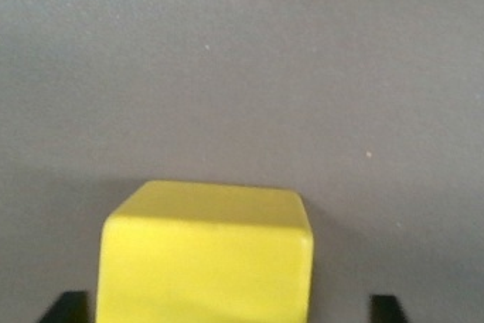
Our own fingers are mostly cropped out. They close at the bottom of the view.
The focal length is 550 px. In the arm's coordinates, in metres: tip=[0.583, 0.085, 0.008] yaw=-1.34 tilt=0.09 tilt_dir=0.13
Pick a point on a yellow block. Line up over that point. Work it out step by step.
Yellow block: pixel (205, 262)
Where the gripper would land: (234, 315)
Error right in the image ~ -0.005 m
Error up in the image ~ 0.026 m
Image right, in the arm's axes = (cos(yaw), sin(yaw)) = (cos(-1.34), sin(-1.34)) = (0.229, -0.973)
Image up, in the arm's axes = (-sin(yaw), cos(yaw)) = (0.973, 0.229)
Move = error right * image right + error up * image up = -0.005 * (0.229, -0.973) + 0.026 * (0.973, 0.229) = (0.024, 0.011) m
Target = tip + move = (0.583, 0.085) + (0.024, 0.011) = (0.607, 0.096) m
Distance to move = sqrt(0.024**2 + 0.011**2) = 0.026 m
Lined up to begin with (within 0.02 m)? 0.026 >= 0.02, so no
